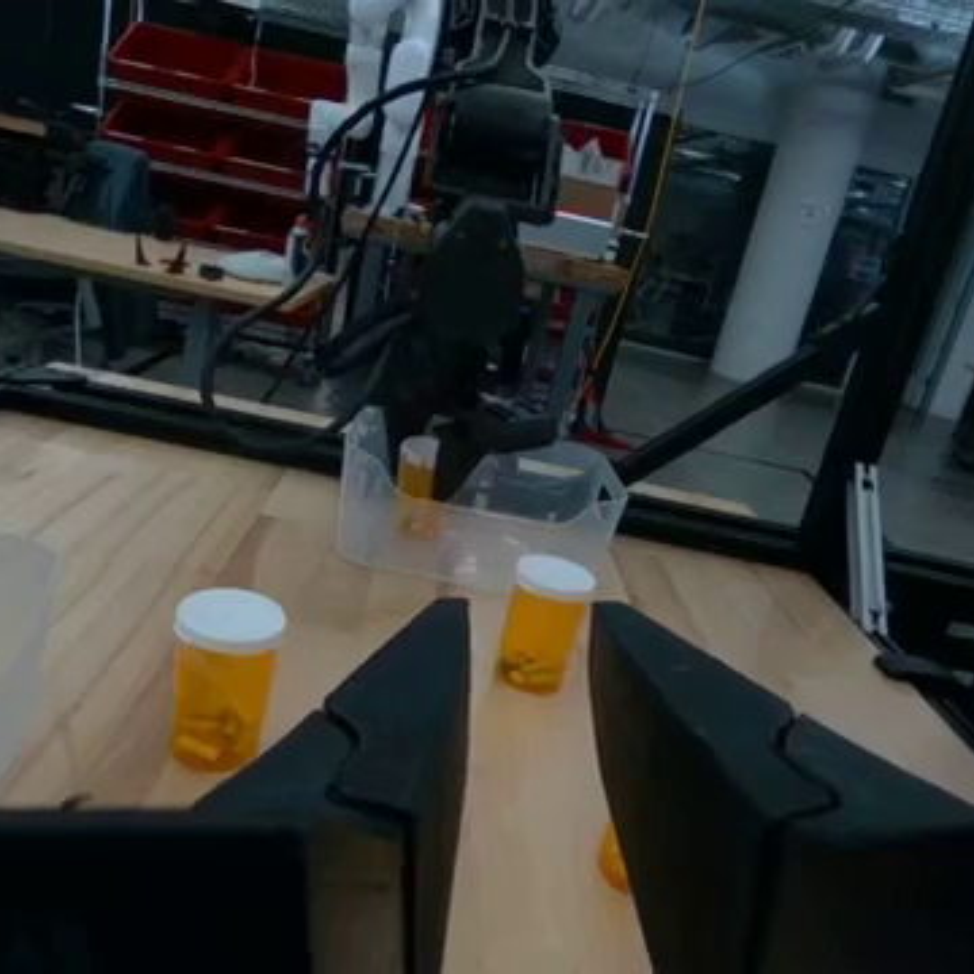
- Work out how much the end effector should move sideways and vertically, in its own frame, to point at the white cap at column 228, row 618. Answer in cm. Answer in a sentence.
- Shift 10.8 cm to the left and 11.8 cm down.
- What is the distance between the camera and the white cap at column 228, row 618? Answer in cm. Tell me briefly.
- Somewhere near 36.7 cm.
